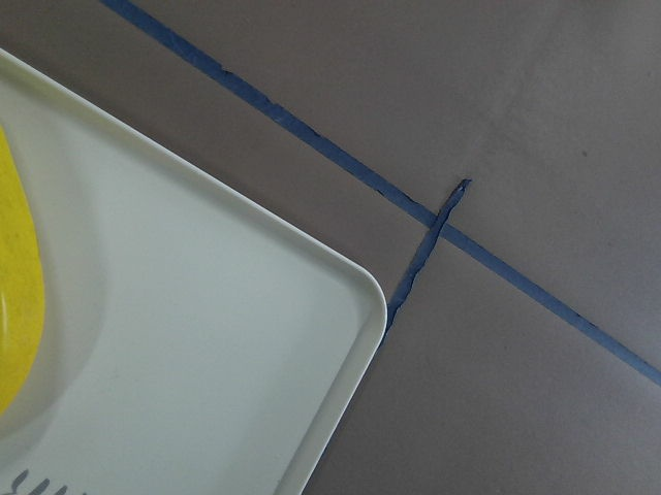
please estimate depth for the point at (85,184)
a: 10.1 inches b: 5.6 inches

a

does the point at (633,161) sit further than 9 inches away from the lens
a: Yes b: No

a

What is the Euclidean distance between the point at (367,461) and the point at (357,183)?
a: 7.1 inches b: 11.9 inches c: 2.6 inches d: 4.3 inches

a

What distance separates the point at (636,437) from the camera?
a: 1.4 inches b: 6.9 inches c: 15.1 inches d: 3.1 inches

c

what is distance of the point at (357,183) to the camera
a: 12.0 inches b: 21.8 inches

a

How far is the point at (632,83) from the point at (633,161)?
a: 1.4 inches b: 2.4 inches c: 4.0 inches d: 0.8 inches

b

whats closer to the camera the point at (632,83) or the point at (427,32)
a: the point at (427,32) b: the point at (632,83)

a

